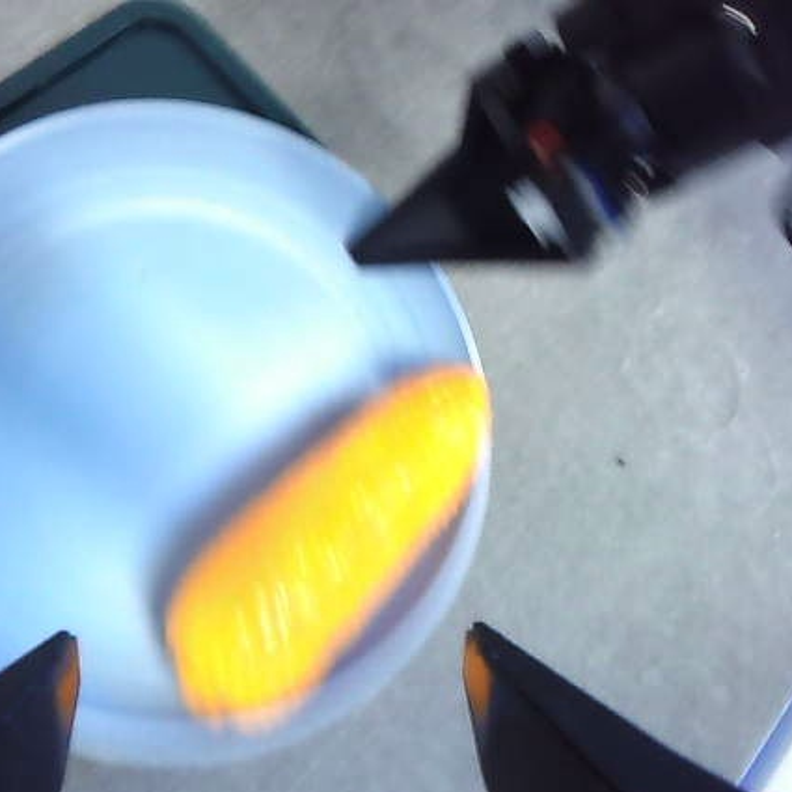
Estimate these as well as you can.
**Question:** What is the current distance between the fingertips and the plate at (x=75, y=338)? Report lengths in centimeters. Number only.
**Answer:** 20.0

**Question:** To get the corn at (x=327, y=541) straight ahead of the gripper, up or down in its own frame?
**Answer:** down

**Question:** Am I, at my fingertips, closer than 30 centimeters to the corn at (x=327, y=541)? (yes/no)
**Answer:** Yes

